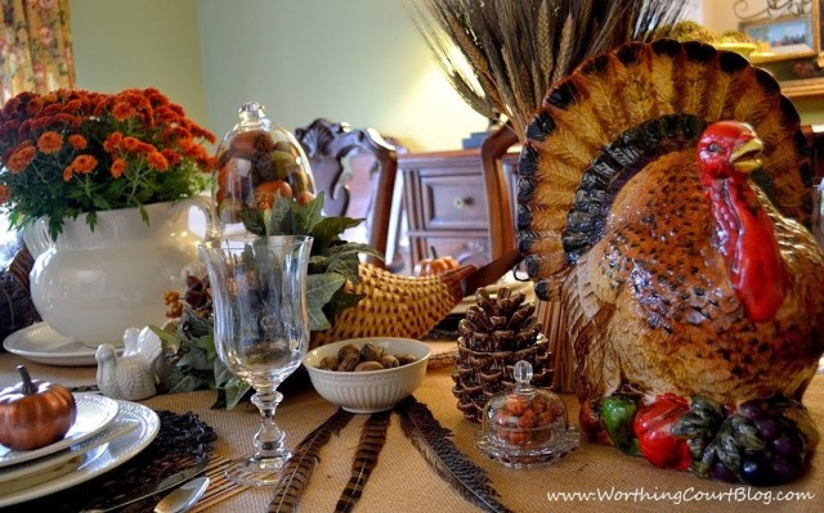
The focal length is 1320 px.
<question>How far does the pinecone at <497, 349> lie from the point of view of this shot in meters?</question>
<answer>1.083 m</answer>
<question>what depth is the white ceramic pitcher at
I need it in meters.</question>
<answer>1.349 m</answer>
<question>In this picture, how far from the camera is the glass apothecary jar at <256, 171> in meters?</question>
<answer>1.555 m</answer>
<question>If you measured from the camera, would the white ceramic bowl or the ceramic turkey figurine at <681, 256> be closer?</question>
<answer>The ceramic turkey figurine</answer>
